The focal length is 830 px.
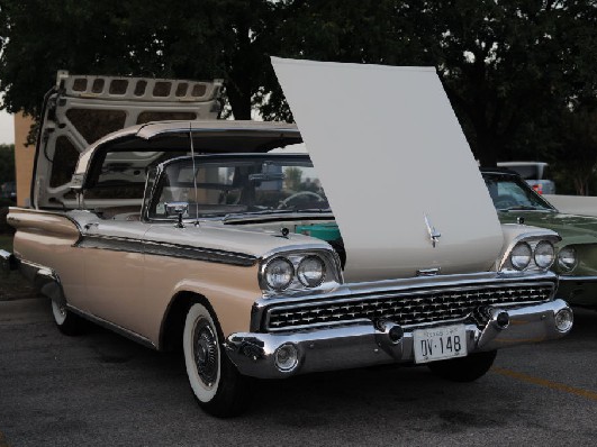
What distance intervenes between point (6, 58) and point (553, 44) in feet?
32.2

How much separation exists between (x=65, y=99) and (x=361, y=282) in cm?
460

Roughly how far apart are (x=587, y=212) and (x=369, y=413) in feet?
17.0

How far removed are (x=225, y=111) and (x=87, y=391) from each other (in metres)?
11.7

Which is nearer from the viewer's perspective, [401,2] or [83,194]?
[83,194]

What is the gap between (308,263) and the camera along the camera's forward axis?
3987 mm

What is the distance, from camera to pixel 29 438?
164 inches

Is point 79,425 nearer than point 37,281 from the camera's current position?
Yes

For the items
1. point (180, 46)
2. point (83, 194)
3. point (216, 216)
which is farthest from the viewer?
point (180, 46)

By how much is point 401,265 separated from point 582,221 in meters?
3.59

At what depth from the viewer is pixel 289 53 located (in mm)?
12796

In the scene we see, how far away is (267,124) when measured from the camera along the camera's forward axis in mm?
6123

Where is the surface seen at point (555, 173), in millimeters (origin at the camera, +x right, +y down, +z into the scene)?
(16719, -3249, 54033)

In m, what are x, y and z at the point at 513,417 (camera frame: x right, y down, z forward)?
(1.14, 1.03, 4.41)

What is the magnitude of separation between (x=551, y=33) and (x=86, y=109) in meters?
9.92

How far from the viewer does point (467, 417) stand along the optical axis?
14.5ft

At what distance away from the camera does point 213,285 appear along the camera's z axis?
14.0 ft

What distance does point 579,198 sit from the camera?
9563 millimetres

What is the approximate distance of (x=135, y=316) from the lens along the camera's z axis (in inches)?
203

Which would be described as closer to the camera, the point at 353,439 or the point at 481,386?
the point at 353,439

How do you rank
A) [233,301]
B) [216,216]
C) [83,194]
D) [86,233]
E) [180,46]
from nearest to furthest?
[233,301] < [216,216] < [86,233] < [83,194] < [180,46]

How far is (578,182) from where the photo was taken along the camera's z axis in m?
48.4

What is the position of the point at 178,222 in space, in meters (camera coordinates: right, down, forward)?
(-0.71, 0.00, 4.89)
